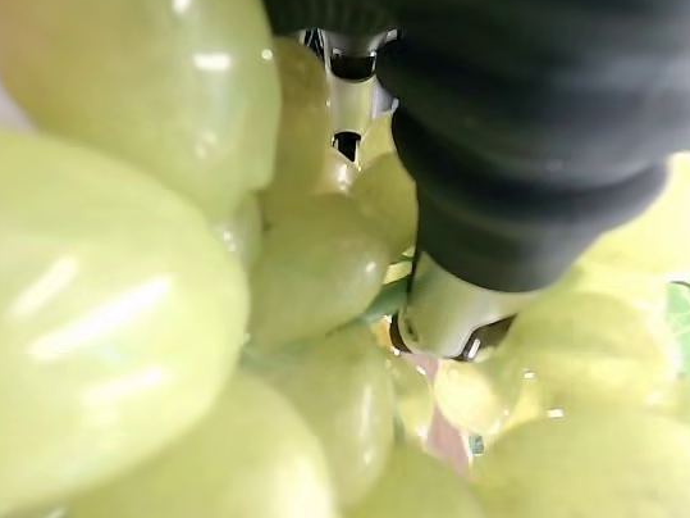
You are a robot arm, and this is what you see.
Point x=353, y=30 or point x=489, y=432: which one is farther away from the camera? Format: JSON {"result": "point x=489, y=432"}
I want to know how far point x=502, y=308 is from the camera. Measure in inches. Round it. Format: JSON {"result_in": 3}
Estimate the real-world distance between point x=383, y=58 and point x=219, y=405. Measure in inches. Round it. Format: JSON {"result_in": 2}
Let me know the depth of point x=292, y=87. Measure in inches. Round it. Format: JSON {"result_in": 4}
